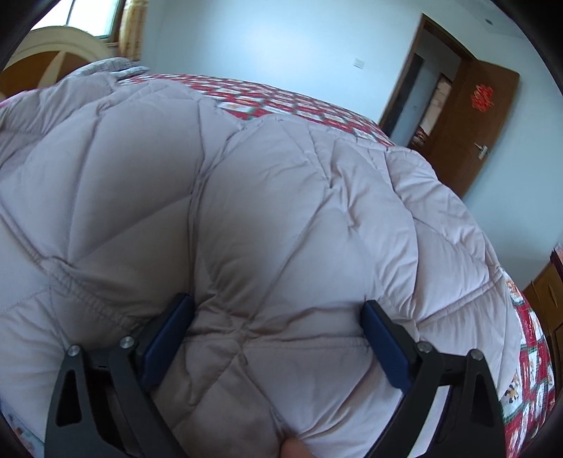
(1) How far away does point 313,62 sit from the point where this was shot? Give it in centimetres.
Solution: 148.0 centimetres
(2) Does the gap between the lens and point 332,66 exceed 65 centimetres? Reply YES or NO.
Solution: YES
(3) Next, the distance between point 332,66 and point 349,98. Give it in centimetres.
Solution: 37.5 centimetres
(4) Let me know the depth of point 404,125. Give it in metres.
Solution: 3.083 metres
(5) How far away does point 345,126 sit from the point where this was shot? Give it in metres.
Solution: 0.576 metres
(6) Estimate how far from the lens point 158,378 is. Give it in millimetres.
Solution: 62 millimetres
